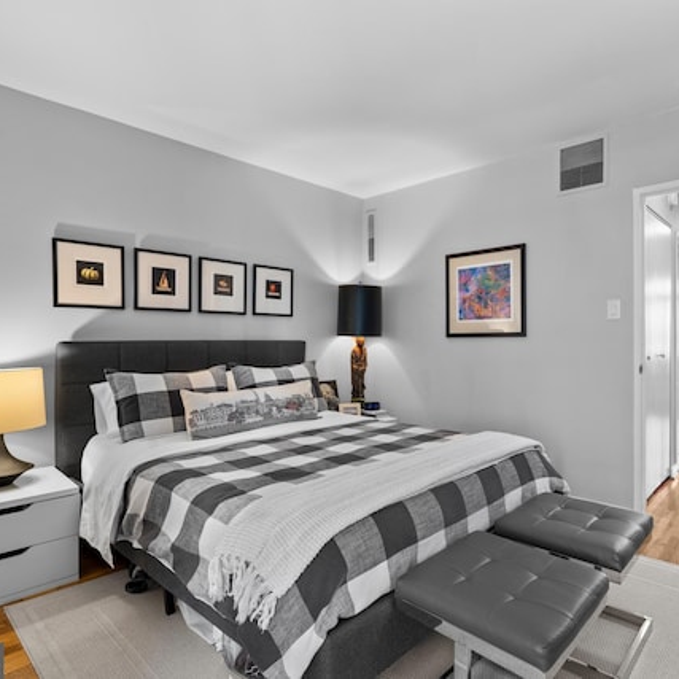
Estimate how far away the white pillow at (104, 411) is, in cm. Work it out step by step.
Opposite edges: (101, 381), (109, 434)
True span ~ 30.9 cm
Apparent span = sqrt((109 - 101)**2 + (434 - 381)**2) = 54 px
Focal length ~ 480 px
Depth = focal length * true span / apparent span = 480 * 30.9 / 54 = 274.7 cm
